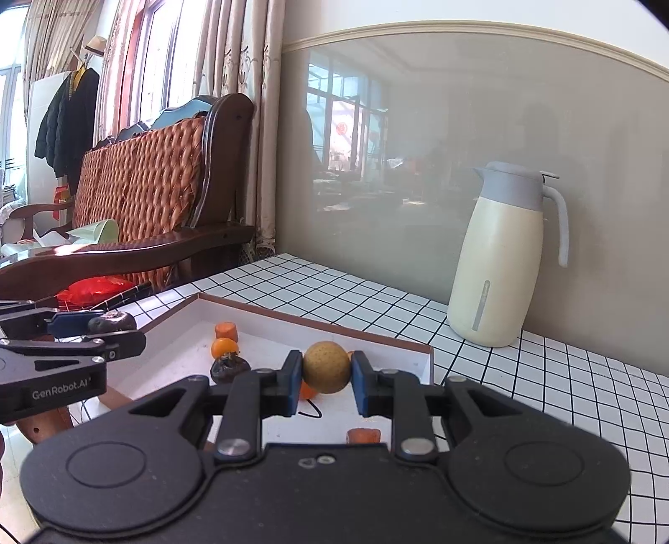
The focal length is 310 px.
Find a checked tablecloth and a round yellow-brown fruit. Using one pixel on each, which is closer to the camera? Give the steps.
Checked tablecloth: at (544, 377), depth: about 35.5 cm
Round yellow-brown fruit: at (326, 367), depth: about 12.8 cm
Compare the depths: 12.8 < 35.5
Answer: round yellow-brown fruit
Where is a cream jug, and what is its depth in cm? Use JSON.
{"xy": [498, 264], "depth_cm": 38.9}
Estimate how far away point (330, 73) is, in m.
0.599
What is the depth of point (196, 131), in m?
0.660
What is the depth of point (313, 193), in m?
0.720
